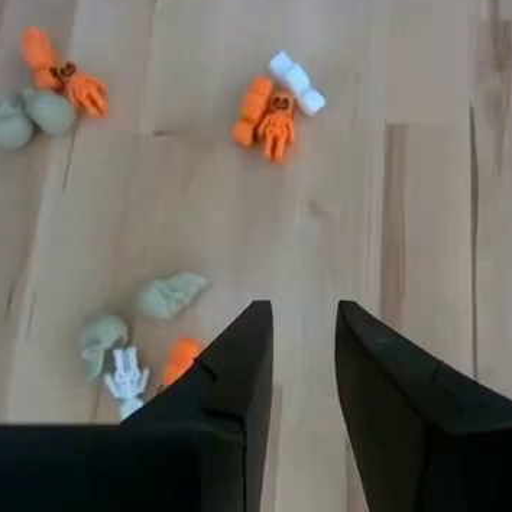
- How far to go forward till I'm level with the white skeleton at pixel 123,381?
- Still 3.3 inches.
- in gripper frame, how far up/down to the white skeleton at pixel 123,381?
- Shift 3.0 inches down.
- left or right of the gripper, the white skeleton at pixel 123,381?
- Left for the white skeleton at pixel 123,381.
